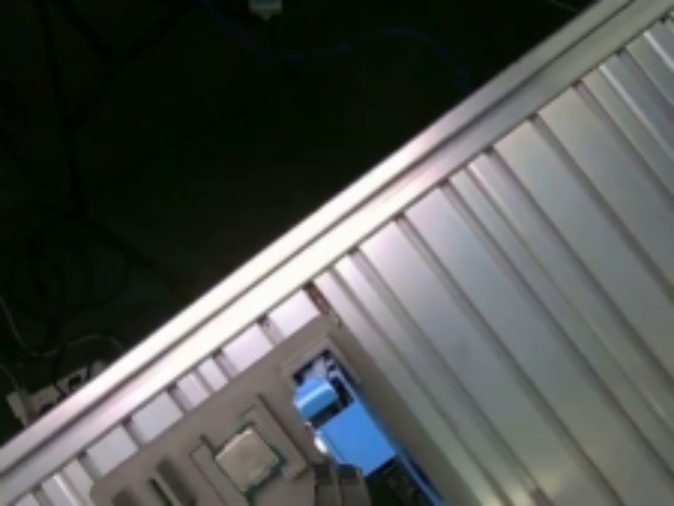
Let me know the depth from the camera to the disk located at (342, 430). approx. 204 millimeters
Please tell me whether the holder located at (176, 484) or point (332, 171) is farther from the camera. point (332, 171)
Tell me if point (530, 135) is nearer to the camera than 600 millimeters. yes
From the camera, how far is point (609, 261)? approx. 379 millimeters
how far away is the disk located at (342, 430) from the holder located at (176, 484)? approx. 185 millimeters
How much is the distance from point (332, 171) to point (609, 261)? approx. 891 millimeters
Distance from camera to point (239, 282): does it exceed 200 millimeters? yes
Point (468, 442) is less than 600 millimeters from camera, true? yes
